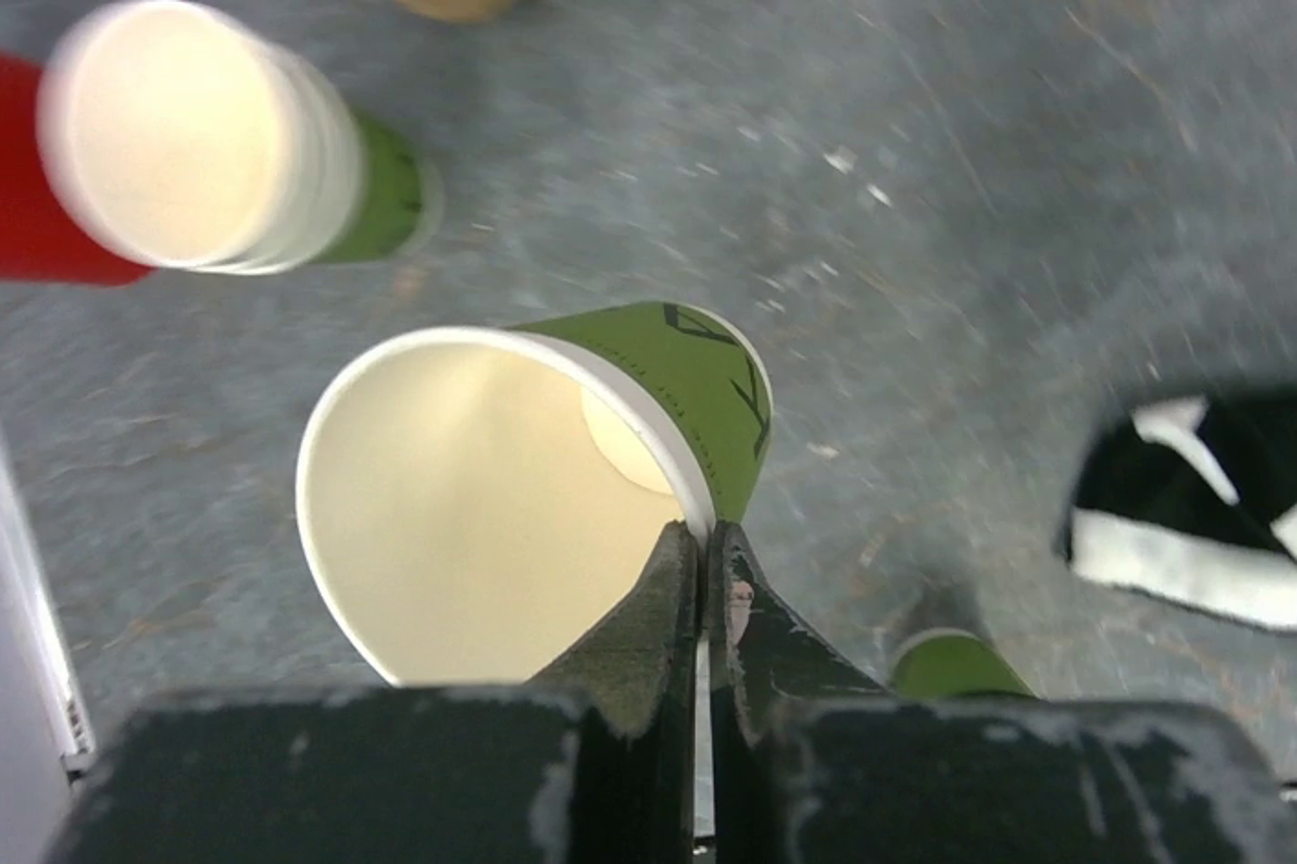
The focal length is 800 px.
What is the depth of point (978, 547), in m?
0.409
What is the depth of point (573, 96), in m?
0.393
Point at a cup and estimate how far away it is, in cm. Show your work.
Position in the image: (224, 173)
Endpoints: (169, 265), (292, 54)
Size in the image = √((292 − 169)² + (265 − 54)²) = 244 px
Physical size ≈ 8.5 cm
Distance = focal length × physical size ÷ size in the image = 800 × 8.5 ÷ 244 = 27.9 cm
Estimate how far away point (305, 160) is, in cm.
27.8
